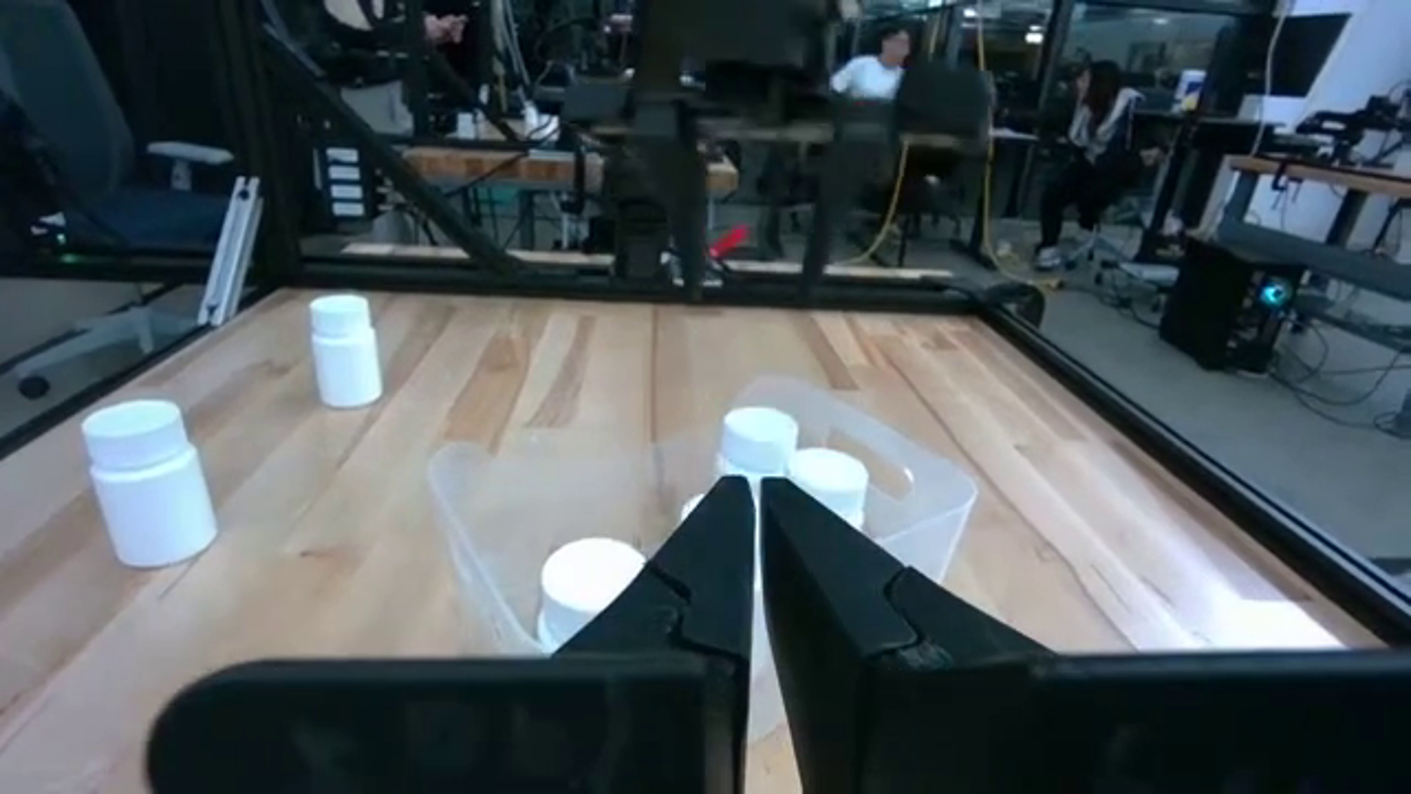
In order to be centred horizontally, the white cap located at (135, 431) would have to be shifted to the right.
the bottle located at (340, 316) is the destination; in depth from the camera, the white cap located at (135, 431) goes farther
